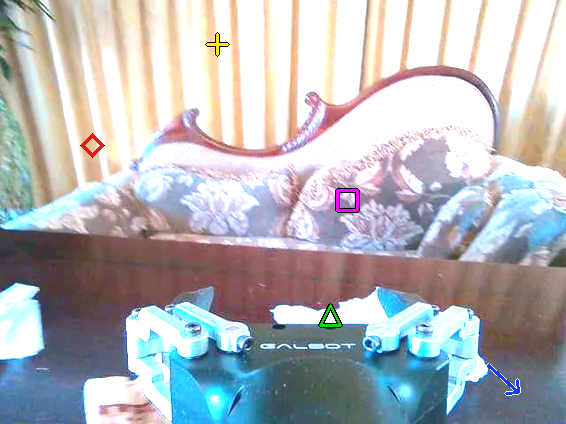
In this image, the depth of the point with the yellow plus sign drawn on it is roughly 2.0 meters.
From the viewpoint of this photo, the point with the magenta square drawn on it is 1.3 meters away.
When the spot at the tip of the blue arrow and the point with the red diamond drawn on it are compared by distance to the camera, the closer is the spot at the tip of the blue arrow.
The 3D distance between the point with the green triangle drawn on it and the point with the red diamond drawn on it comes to 2.4 meters.
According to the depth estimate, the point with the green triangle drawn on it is 0.3 meters from the camera.
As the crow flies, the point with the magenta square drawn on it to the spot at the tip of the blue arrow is 1.1 meters.
